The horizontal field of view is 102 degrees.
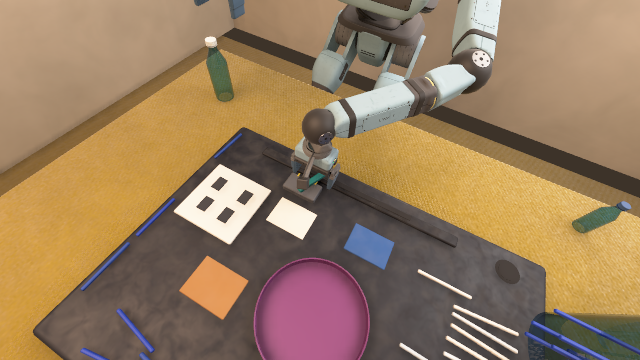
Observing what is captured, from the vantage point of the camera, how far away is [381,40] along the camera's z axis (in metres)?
1.134

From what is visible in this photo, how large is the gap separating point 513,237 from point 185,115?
3.713 feet

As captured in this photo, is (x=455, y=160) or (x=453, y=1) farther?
(x=453, y=1)

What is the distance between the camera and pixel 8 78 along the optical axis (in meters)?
1.414

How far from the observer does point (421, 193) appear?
0.826 m

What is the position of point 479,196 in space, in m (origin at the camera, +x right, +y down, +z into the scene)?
(0.510, 0.053, 0.837)

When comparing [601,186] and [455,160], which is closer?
[455,160]

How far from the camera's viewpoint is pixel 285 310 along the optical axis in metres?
0.566

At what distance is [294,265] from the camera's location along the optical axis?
0.621m

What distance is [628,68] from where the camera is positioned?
1544 millimetres

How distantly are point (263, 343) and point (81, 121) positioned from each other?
84.22 inches

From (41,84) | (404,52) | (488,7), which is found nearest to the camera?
(488,7)

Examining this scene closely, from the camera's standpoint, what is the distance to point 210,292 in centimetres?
57.2

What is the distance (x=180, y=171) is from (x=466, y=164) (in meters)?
0.943

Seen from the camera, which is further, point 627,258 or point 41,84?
point 41,84

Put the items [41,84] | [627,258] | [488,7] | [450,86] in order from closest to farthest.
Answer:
[450,86]
[488,7]
[627,258]
[41,84]

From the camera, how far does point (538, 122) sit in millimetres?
1985

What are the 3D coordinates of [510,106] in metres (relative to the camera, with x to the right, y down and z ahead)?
(1.453, -0.560, 1.997)

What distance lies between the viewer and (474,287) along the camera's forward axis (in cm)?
62.8

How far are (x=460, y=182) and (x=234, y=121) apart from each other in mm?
803

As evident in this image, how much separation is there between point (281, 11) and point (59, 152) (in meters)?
1.980

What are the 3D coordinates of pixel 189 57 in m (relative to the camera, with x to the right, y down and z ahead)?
(-1.171, -1.099, 2.350)

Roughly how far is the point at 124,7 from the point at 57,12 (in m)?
0.389
